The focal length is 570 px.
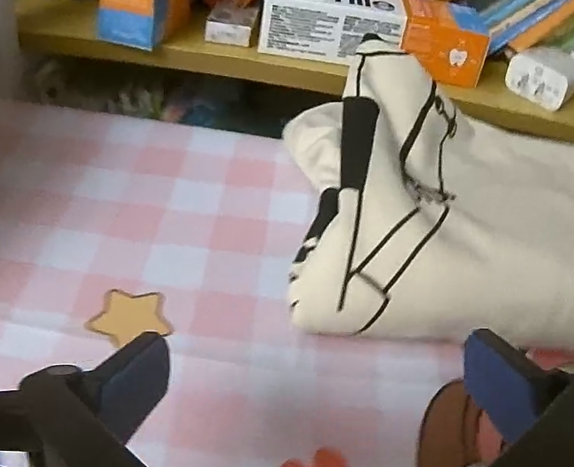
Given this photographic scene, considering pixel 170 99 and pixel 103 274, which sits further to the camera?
pixel 170 99

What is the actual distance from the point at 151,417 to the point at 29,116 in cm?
22.6

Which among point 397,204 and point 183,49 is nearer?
point 397,204

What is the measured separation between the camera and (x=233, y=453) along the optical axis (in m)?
0.190

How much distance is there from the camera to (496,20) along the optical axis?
0.365 metres

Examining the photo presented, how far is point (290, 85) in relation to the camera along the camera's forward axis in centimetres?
34.4

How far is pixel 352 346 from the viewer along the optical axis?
0.762 ft

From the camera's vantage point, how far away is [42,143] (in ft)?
1.024

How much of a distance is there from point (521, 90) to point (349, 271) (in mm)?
221

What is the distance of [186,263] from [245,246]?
0.030 meters

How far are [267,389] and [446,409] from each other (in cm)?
7.1

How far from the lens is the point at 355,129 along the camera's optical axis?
25.0 cm

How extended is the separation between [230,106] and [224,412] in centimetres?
23.6

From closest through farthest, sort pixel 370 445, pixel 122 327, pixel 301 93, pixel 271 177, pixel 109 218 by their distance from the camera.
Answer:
pixel 370 445 < pixel 122 327 < pixel 109 218 < pixel 271 177 < pixel 301 93

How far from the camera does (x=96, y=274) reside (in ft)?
0.800

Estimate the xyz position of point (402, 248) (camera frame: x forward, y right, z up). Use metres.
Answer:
(0.210, 0.043, -0.006)

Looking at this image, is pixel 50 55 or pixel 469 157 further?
pixel 50 55

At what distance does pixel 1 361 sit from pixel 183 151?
0.538 feet

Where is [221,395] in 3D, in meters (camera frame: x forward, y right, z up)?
(0.208, -0.025, -0.060)

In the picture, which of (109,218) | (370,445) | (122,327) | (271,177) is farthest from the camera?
(271,177)

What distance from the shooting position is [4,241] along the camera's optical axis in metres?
0.251

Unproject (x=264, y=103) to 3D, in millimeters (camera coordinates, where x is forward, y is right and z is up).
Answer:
(372, -15, 85)

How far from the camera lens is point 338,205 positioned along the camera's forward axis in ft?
0.755
